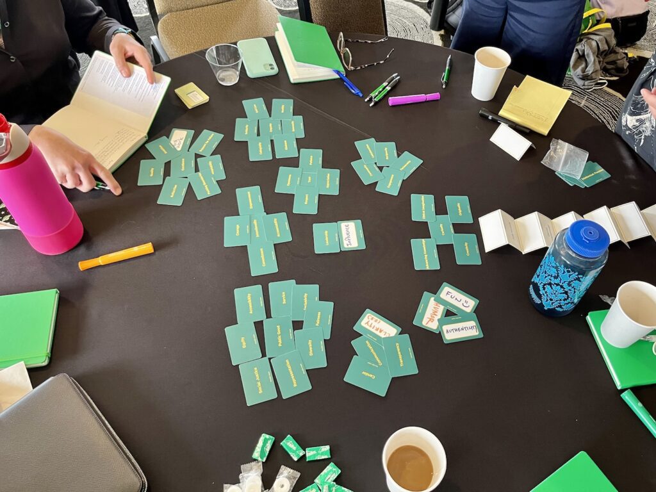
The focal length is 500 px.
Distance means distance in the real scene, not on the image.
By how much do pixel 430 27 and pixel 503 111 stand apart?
51.6 inches

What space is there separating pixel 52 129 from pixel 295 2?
2399 mm

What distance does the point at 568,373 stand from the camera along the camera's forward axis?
930 millimetres

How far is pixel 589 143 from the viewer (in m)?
1.28

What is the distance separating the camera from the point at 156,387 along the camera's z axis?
35.7 inches

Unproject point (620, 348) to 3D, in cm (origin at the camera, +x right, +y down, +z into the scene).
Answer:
(55, 19, 95)

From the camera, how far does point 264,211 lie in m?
1.15

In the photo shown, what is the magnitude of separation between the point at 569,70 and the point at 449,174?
1.90 m

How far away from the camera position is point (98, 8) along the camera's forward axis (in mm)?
1687

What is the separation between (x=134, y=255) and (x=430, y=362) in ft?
2.15

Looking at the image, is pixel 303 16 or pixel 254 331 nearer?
pixel 254 331

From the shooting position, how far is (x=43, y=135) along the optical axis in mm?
1172

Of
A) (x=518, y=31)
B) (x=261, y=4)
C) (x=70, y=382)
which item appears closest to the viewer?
(x=70, y=382)

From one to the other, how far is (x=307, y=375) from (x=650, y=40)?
3078 mm

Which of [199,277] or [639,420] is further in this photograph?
[199,277]

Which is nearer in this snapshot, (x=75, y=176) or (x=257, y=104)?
(x=75, y=176)

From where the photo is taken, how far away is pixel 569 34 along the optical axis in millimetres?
1674

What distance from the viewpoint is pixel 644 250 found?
42.7 inches

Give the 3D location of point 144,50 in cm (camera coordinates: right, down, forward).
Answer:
(-52, -56, 142)

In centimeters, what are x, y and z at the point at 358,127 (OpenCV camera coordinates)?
(8, -32, 133)

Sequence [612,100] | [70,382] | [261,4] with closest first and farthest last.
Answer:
[70,382] → [261,4] → [612,100]

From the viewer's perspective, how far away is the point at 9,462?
751 millimetres
